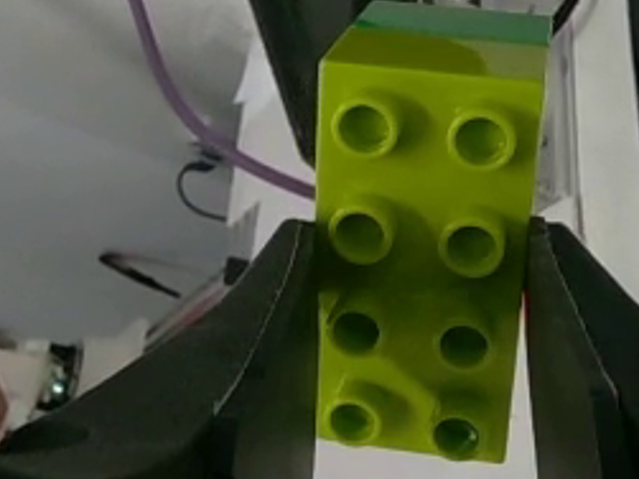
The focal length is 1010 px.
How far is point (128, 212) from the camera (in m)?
1.714
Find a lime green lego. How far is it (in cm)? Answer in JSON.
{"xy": [431, 98], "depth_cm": 13.5}
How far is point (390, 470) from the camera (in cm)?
63.4
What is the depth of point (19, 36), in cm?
127.6
